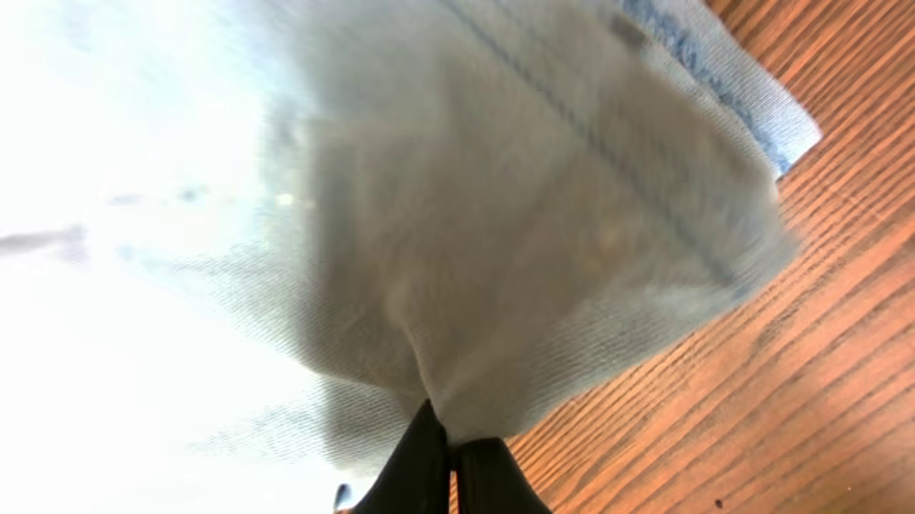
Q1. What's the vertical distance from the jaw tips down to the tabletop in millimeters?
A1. 50 millimetres

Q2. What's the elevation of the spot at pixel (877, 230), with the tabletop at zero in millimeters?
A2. 0 millimetres

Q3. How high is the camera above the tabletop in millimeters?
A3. 121 millimetres

